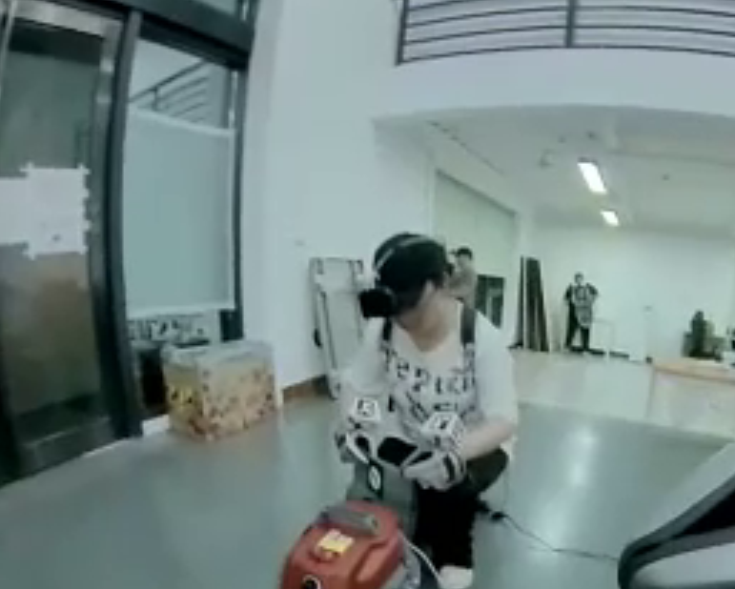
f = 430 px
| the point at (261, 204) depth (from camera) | 3.2 metres |
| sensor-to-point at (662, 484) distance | 1.7 metres |
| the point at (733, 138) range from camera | 2.7 metres |
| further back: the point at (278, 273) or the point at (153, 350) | the point at (278, 273) |
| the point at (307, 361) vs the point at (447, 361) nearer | the point at (447, 361) |
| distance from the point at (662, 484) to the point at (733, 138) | 2.9 metres |
